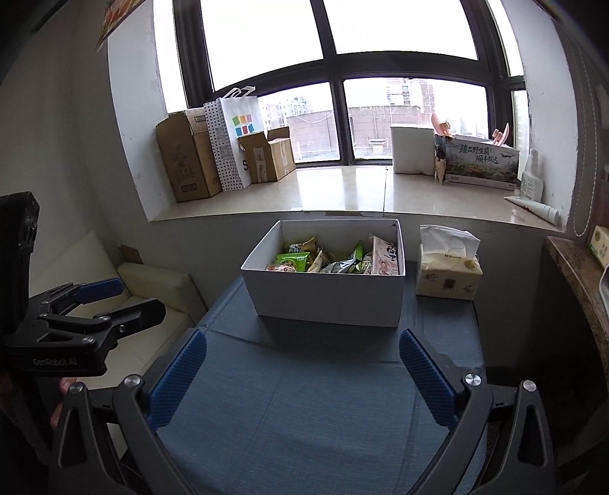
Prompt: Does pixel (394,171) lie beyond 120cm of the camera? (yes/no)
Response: no

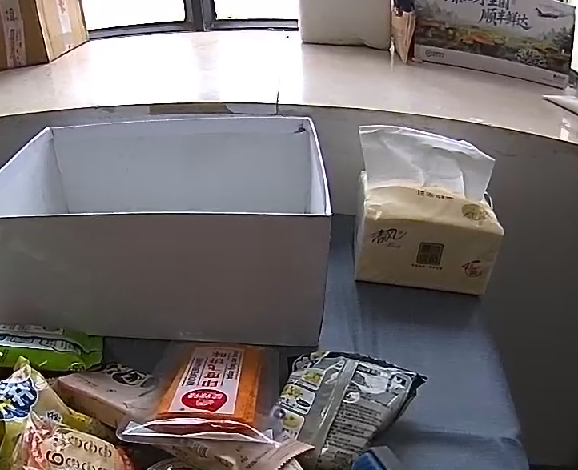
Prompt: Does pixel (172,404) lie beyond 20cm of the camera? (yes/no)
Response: yes

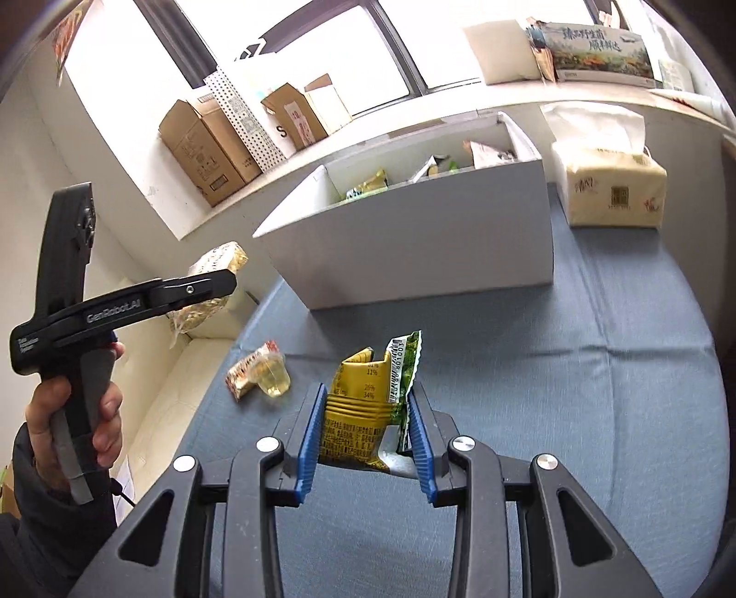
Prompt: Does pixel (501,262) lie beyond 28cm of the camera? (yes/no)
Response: no

